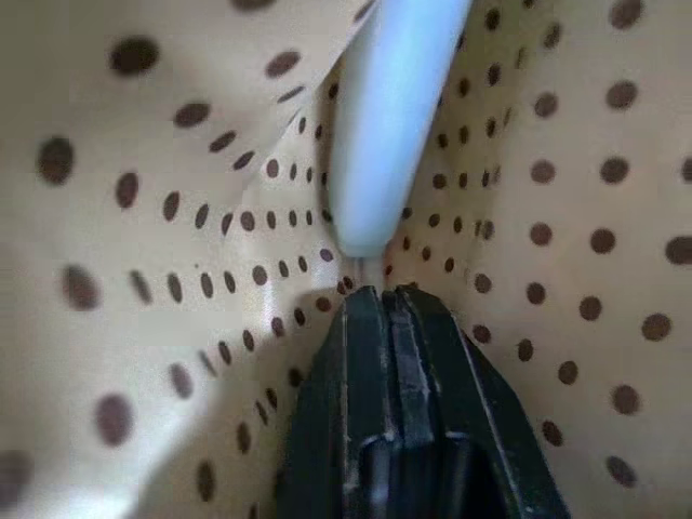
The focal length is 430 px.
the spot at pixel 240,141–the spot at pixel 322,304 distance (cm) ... 5.1
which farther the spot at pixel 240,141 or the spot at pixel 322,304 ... spot at pixel 322,304
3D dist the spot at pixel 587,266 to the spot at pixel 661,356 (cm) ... 1.7
